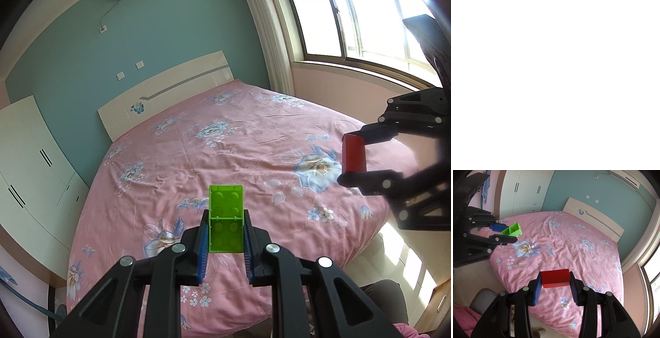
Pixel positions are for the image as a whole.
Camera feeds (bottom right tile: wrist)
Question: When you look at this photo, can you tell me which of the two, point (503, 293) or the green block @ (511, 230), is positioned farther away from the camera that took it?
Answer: the green block @ (511, 230)

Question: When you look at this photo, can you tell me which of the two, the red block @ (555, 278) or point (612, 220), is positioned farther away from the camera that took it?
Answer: point (612, 220)

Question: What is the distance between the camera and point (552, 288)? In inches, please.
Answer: I'd estimate 17.6 in.

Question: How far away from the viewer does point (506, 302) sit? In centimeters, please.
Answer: About 6.0 cm from the camera.

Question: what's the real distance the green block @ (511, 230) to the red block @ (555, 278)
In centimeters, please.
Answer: roughly 12.4 cm

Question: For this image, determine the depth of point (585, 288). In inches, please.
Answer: Point (585, 288) sits about 3.0 in away.

